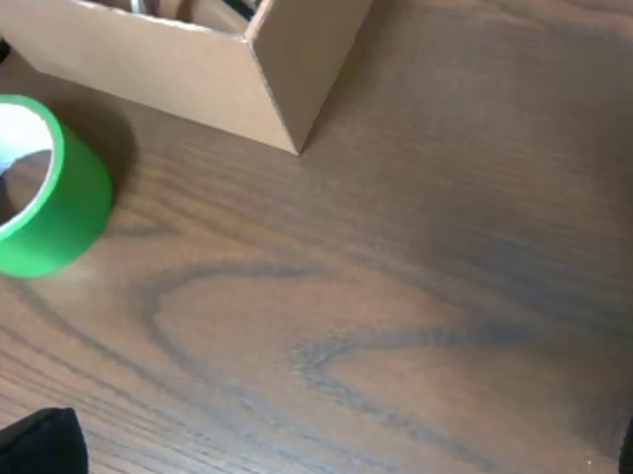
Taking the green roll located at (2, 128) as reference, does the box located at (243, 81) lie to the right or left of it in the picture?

right

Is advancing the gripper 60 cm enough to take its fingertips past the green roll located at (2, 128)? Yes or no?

yes

